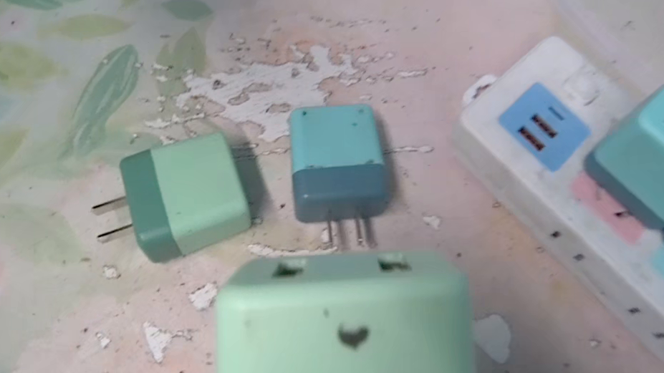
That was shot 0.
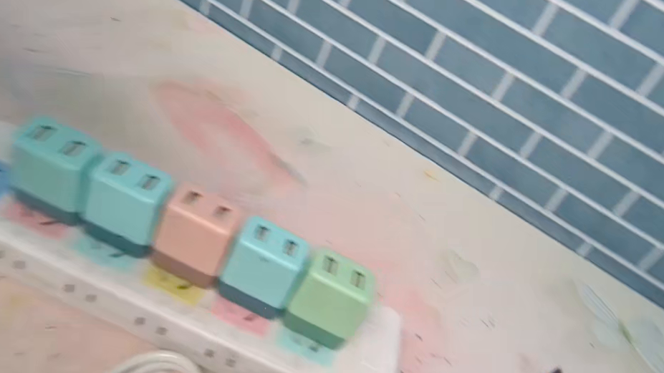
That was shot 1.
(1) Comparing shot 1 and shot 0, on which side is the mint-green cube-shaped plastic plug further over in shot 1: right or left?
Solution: right
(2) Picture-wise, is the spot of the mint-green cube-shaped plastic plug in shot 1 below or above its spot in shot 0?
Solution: below
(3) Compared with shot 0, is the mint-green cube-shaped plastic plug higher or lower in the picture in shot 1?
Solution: lower
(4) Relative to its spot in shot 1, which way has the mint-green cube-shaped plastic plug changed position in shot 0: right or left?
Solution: left
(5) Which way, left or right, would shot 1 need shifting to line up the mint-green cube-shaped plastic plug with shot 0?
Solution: left
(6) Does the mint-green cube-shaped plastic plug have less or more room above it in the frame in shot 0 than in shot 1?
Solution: less
